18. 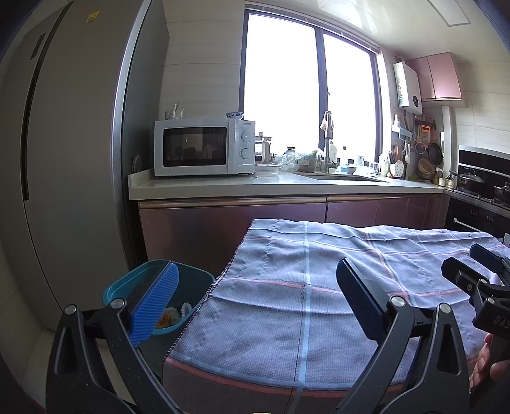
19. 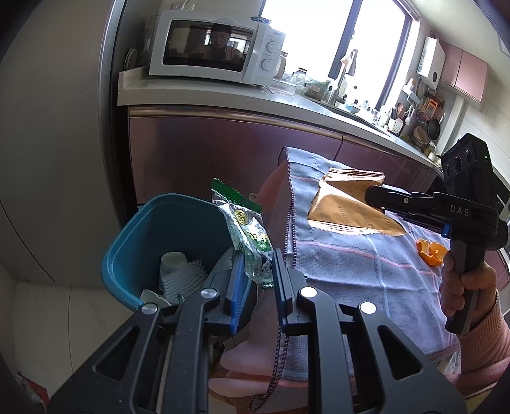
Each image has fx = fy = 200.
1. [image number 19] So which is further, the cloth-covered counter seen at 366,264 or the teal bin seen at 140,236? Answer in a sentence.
Of the cloth-covered counter seen at 366,264 and the teal bin seen at 140,236, the one sitting further away is the teal bin.
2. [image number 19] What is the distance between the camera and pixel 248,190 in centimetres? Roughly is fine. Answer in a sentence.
The camera depth at pixel 248,190 is 70 centimeters.
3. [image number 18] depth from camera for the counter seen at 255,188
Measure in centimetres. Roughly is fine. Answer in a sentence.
The camera depth at the counter seen at 255,188 is 68 centimeters.
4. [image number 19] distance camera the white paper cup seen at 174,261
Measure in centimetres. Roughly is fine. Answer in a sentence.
The range from the camera to the white paper cup seen at 174,261 is 35 centimeters.
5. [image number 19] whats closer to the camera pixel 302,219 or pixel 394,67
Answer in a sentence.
Of pixel 302,219 and pixel 394,67, the one in front from the camera's view is pixel 302,219.
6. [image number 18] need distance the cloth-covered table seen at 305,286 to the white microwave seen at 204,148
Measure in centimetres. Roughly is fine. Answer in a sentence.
Taking depth into account, the cloth-covered table seen at 305,286 and the white microwave seen at 204,148 are 71 centimeters apart.
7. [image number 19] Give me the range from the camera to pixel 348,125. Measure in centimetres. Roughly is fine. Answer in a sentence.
The camera depth at pixel 348,125 is 64 centimeters.
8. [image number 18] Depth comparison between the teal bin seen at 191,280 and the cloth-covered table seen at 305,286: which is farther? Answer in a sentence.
In terms of distance to the camera, between the teal bin seen at 191,280 and the cloth-covered table seen at 305,286 the larger belongs to the teal bin.
